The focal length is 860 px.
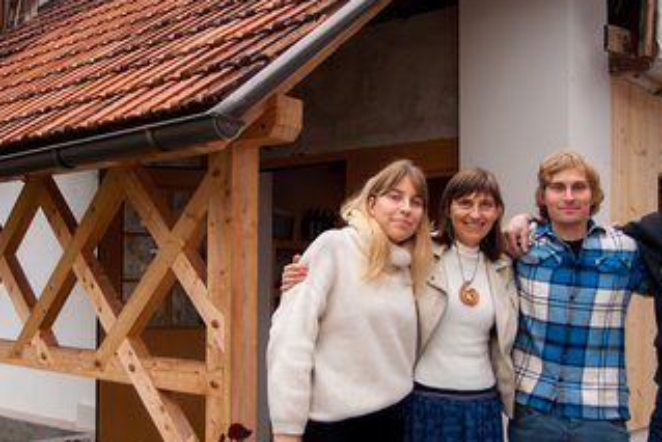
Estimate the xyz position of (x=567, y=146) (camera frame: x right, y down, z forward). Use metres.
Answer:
(1.38, -0.43, 5.22)

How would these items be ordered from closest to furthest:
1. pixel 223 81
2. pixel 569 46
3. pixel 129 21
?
pixel 223 81
pixel 569 46
pixel 129 21

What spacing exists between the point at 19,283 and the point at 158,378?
1.79 metres

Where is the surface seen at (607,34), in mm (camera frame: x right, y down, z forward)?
(1690, -1133, 5564)

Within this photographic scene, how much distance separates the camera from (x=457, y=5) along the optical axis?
20.3 ft

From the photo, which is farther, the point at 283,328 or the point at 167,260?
the point at 167,260

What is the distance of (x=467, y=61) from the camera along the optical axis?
5708 millimetres

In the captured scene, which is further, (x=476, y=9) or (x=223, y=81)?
(x=476, y=9)

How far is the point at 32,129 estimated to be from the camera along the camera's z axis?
15.6ft

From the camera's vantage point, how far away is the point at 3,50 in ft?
28.2

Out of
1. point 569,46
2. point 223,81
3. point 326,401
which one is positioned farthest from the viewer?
point 569,46

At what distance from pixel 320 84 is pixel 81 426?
3.92m

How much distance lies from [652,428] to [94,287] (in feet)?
10.4

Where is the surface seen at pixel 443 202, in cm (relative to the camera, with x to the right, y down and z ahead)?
(41, -6, 325)

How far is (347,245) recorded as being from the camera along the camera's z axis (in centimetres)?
298

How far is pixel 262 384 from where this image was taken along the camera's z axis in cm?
749

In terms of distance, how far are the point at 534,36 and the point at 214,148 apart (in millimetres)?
2526

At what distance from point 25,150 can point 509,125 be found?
2.87 m

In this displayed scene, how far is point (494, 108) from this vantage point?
5.53 m

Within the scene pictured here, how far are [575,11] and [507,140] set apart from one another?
832 millimetres

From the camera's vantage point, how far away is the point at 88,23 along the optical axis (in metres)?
7.25

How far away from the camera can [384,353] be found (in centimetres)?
292

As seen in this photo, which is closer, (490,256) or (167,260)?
(490,256)
